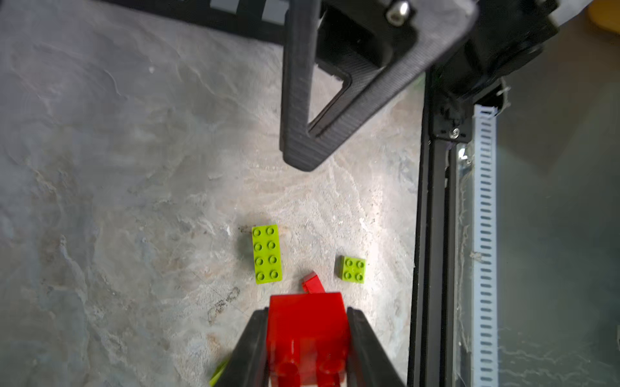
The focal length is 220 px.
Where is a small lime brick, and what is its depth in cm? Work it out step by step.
Position in the image: (265, 238)
Opposite edges: (253, 255), (280, 253)
Apparent size = √((280 − 253)² + (255 − 253)²) = 27 px
Physical size ≈ 3.5 cm
Depth = focal length × physical size ÷ apparent size = 220 × 3.5 ÷ 27 = 28.5 cm
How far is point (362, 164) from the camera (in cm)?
35.2
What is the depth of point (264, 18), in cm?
33.3
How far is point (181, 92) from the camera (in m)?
0.346
